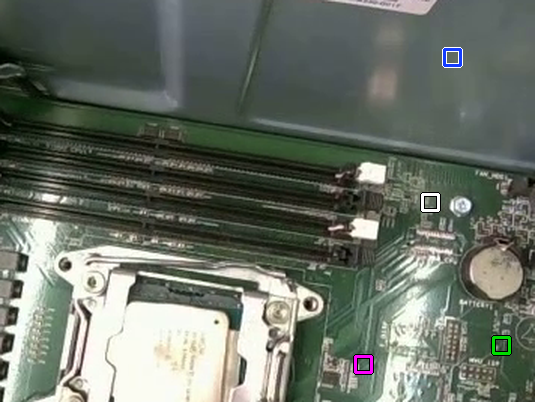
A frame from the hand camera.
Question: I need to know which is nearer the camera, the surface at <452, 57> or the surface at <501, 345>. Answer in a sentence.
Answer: Pretty sure it's the surface at <452, 57>.

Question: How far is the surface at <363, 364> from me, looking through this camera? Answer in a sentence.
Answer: I'd say 226mm.

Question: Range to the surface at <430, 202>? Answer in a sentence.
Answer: The surface at <430, 202> sits about 240mm away.

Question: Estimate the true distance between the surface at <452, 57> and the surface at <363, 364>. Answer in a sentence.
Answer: I get 119mm.

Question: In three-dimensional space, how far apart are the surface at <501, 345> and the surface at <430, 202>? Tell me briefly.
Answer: Looks like 60mm.

